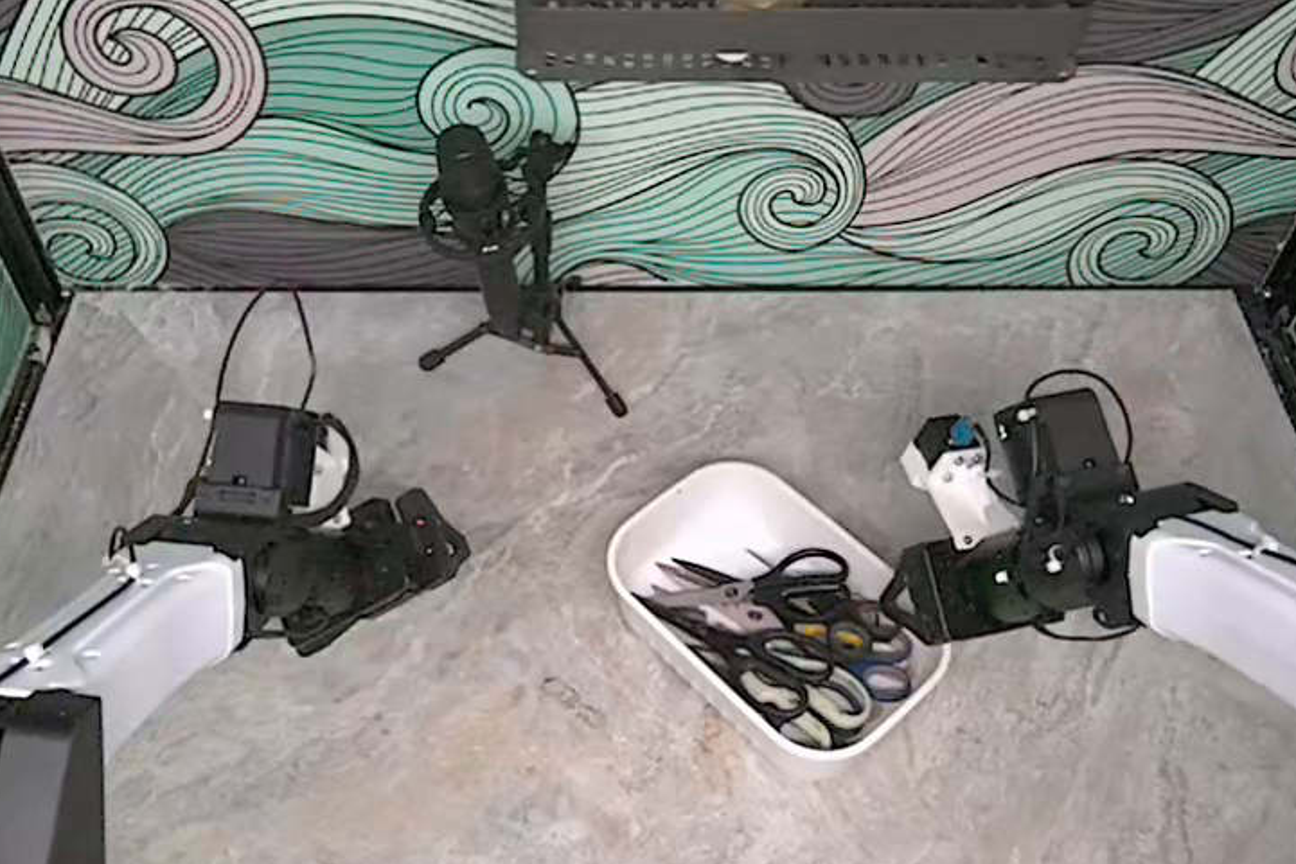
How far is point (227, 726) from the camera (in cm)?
95.6
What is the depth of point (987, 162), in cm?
117.8
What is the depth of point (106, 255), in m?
1.251
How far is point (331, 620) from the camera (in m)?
0.841
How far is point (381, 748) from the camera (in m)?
0.944
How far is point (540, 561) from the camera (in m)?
1.051
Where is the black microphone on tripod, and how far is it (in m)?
(491, 194), 0.982 m
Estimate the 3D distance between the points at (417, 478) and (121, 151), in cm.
39.9
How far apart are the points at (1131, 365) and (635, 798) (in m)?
0.617
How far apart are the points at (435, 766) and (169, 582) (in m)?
0.364
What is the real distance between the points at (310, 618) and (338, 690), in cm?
18.4
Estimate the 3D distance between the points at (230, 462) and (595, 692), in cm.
34.9
